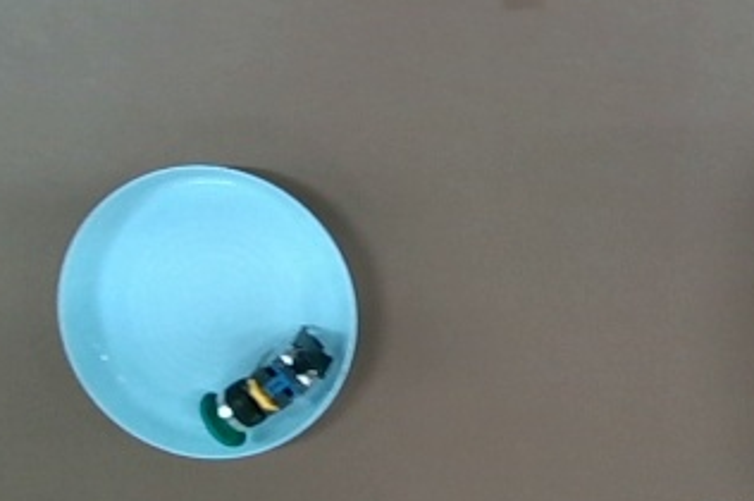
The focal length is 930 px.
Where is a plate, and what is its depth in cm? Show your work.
Location: (151, 289)
Endpoints: (58, 312), (356, 312)
Span in pixels = 356 − 58 = 298 px
Actual span ≈ 18.4 cm
Distance from the camera = focal length × actual span / span in pixels = 930 × 18.4 / 298 = 57.4 cm
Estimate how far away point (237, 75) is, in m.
0.561
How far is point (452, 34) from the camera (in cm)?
55.1
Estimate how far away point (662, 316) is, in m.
0.567
